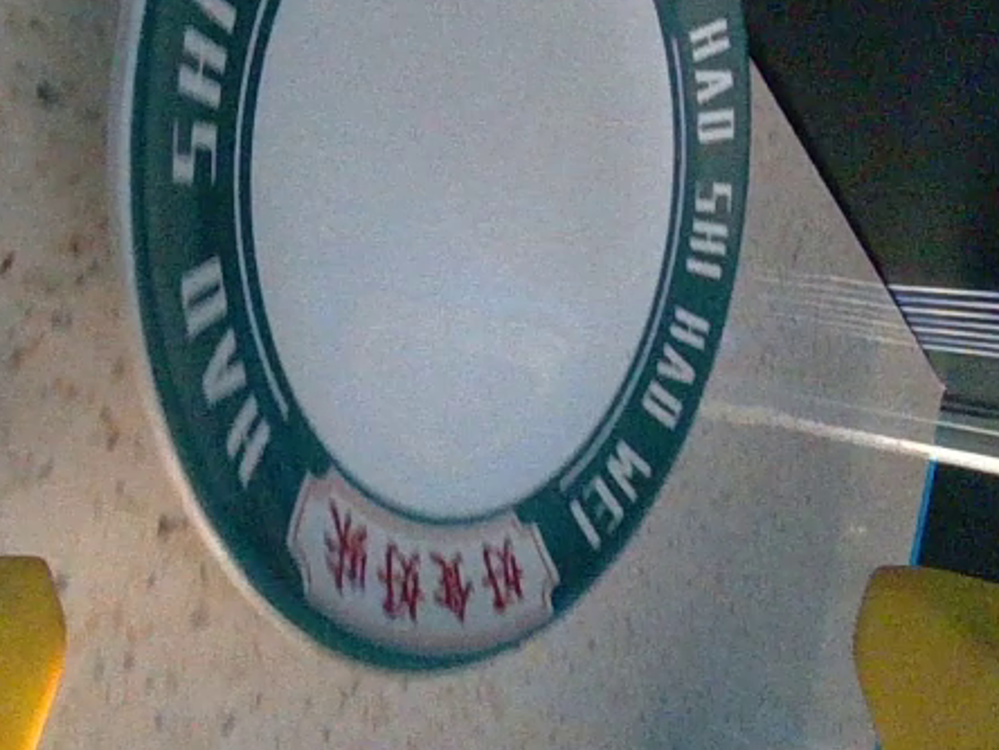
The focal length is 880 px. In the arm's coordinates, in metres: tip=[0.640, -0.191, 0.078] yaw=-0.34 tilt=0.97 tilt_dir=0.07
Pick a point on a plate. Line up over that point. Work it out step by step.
Plate: pixel (430, 143)
Where the gripper would land: (246, 530)
Offset right in the picture: about 0.054 m
Offset up in the picture: about 0.051 m
Picture right, in the arm's axes = (cos(yaw), sin(yaw)) = (cos(-0.34), sin(-0.34)) = (0.943, -0.333)
Picture up, in the arm's axes = (-sin(yaw), cos(yaw)) = (0.333, 0.943)
Move = offset right * picture right + offset up * picture up = 0.054 * (0.943, -0.333) + 0.051 * (0.333, 0.943) = (0.068, 0.030) m
Target = tip + move = (0.640, -0.191) + (0.068, 0.030) = (0.708, -0.161) m
Distance to move = sqrt(0.068^2 + 0.030^2) = 0.074 m
Already lined up (within 0.02 m)? 0.074 >= 0.02, so no
